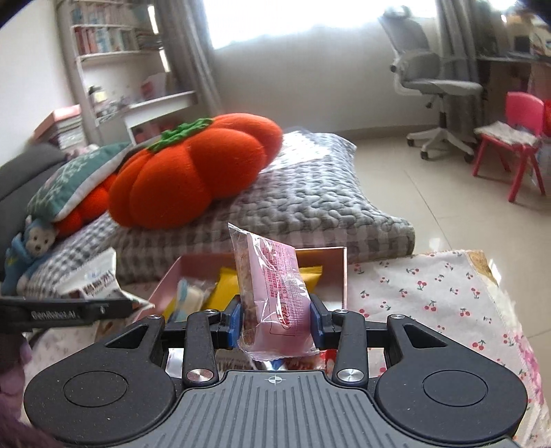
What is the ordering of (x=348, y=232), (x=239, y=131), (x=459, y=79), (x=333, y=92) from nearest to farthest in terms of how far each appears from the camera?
(x=348, y=232)
(x=239, y=131)
(x=459, y=79)
(x=333, y=92)

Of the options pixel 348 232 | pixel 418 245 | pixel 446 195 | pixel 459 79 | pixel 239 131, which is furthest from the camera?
pixel 459 79

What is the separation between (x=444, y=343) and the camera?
0.064 meters

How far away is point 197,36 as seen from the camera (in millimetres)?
1564

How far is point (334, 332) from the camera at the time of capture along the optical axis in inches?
3.58

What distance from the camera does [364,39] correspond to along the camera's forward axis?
148.2 cm

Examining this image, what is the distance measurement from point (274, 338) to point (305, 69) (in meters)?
2.138

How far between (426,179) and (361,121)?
0.970 metres

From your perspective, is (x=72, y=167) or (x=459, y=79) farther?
(x=459, y=79)

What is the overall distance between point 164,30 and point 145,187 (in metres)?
2.238

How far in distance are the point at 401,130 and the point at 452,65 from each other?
2.505ft

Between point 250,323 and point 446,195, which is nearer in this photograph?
point 250,323

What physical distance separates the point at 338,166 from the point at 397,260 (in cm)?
25.7

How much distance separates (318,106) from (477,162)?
1.315 m

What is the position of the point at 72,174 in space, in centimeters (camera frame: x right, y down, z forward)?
(-60.1, -18.6, 56.6)

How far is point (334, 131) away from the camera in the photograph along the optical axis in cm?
199.5

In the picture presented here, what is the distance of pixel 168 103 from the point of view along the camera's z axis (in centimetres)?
147.8

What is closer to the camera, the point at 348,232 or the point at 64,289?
the point at 64,289

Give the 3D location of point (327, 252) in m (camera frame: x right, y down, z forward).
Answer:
(0.064, 0.018, 0.319)

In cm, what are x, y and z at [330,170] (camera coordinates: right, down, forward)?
(10.4, -12.8, 47.4)

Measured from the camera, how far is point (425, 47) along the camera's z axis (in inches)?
48.10

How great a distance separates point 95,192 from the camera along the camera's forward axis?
65.6cm

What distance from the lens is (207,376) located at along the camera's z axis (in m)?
0.057
